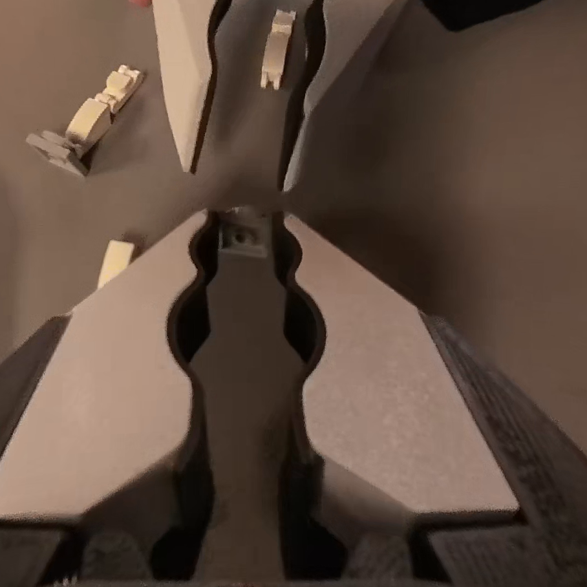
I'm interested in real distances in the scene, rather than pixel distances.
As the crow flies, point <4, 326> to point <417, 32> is 20.1 centimeters.
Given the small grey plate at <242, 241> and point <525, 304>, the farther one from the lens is point <525, 304>.
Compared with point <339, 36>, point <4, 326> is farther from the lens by 2.1 centimeters.
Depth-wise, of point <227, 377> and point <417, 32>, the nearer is point <227, 377>.
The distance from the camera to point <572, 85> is 21.6 centimeters.
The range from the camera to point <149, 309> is 9.5 centimeters.
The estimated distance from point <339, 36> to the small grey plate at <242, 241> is 6.1 centimeters.
